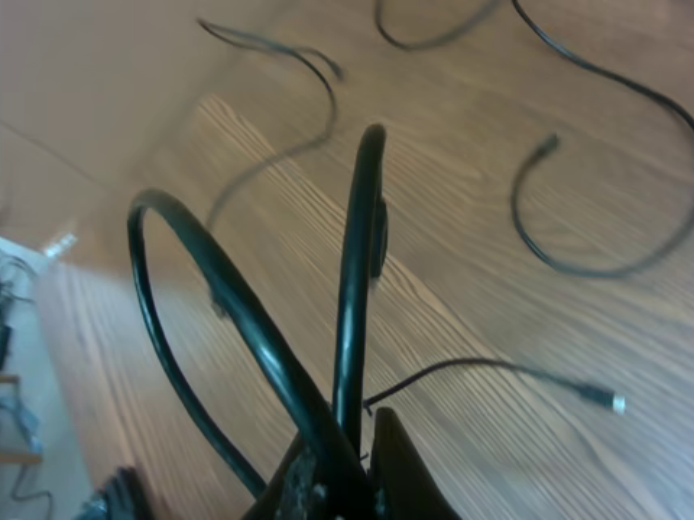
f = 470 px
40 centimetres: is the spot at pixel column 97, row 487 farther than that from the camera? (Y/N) Y
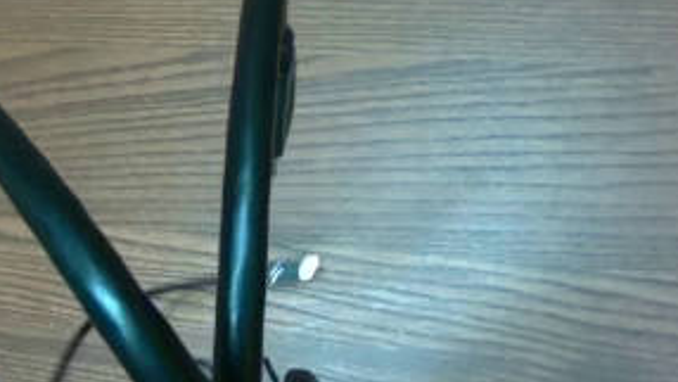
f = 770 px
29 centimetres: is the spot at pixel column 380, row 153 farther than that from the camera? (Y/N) Y
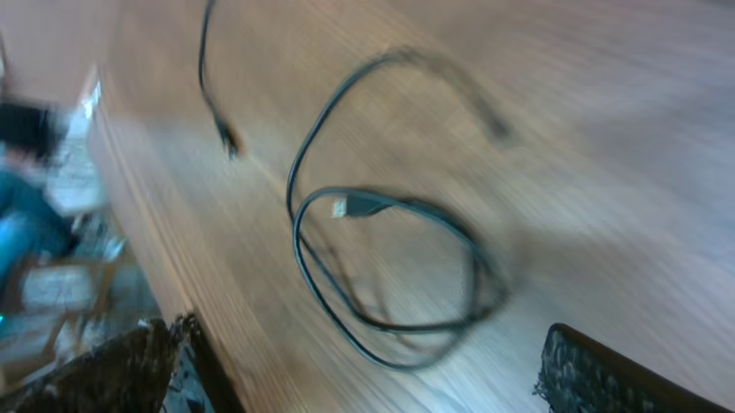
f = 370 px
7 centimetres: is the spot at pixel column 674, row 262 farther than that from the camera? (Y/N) Y
